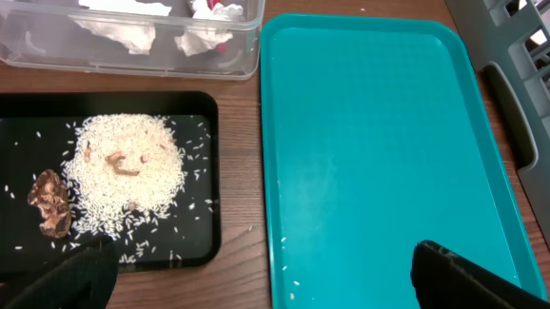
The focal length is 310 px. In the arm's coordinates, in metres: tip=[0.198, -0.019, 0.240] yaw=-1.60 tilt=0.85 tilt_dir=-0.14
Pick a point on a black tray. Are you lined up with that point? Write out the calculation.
Black tray: pixel (4, 118)
Spot straight below the gripper: (235, 263)
Error right in the picture ~ -0.269 m
Error up in the picture ~ 0.148 m
Picture right, in the arm's axes = (cos(yaw), sin(yaw)) = (cos(-1.60), sin(-1.60)) = (-0.029, -1.000)
Picture up, in the arm's axes = (-sin(yaw), cos(yaw)) = (1.000, -0.029)
Move = error right * picture right + error up * picture up = -0.269 * (-0.029, -1.000) + 0.148 * (1.000, -0.029) = (0.156, 0.265) m
Target = tip + move = (0.198, -0.019) + (0.156, 0.265) = (0.354, 0.246) m
Length of the move = sqrt(0.156**2 + 0.265**2) = 0.308 m
Lined up (within 0.02 m)? 0.308 >= 0.02, so no
